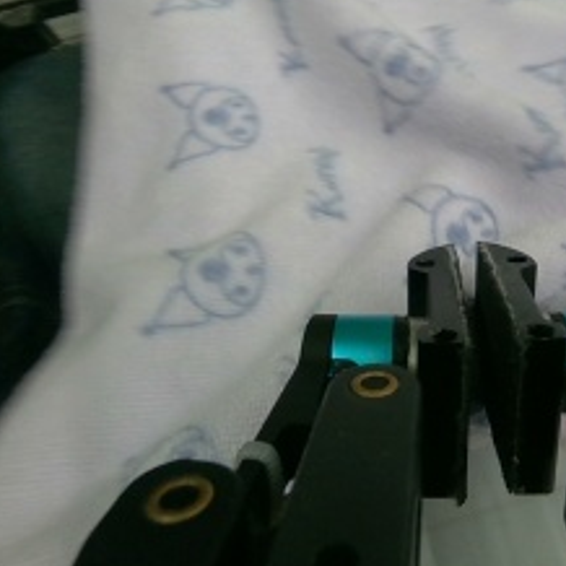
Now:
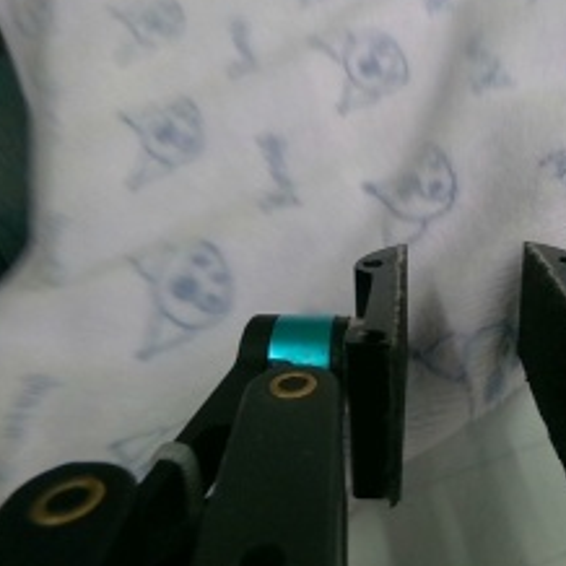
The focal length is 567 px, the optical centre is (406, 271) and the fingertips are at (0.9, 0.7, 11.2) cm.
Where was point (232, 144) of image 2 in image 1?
[283, 140]
